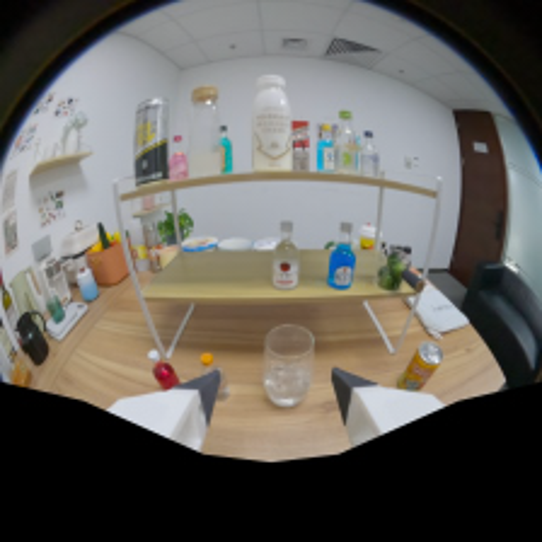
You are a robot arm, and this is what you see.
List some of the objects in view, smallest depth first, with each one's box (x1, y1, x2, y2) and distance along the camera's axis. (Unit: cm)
1. black tall can: [136, 97, 169, 186]; 19.3 cm
2. glass jar with lid: [189, 85, 223, 177]; 21.8 cm
3. clear liquor bottle: [334, 111, 358, 174]; 22.0 cm
4. white bottle: [252, 75, 293, 172]; 22.5 cm
5. orange soda can: [397, 341, 443, 390]; 23.6 cm
6. small red bottle: [148, 351, 179, 390]; 27.5 cm
7. clear liquor bottle: [271, 220, 300, 290]; 29.2 cm
8. blue liquor bottle: [327, 223, 356, 290]; 29.3 cm
9. clear drinking glass: [264, 324, 315, 406]; 30.2 cm
10. blue liquor bottle: [317, 123, 334, 172]; 31.2 cm
11. white bottle: [358, 131, 380, 177]; 31.7 cm
12. blue liquor bottle: [220, 126, 232, 174]; 31.8 cm
13. two-tier wooden shelf: [114, 172, 440, 358]; 36.3 cm

